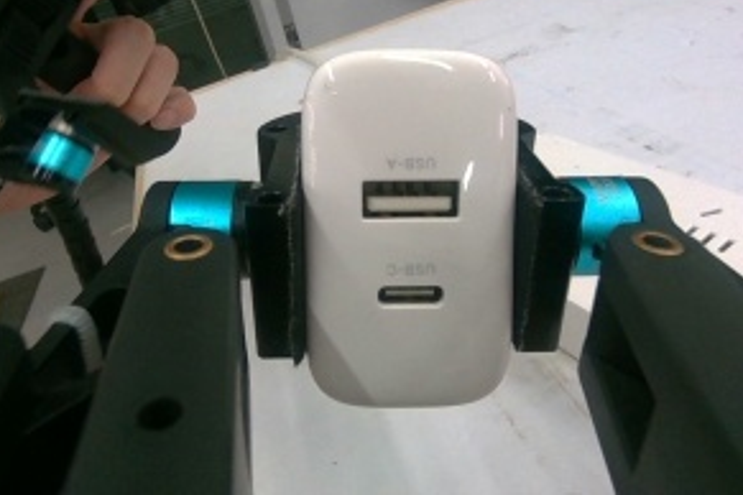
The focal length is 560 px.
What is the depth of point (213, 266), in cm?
7.3
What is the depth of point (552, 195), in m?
0.086
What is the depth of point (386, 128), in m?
0.091
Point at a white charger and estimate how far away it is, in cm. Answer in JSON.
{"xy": [409, 110], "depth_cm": 9.0}
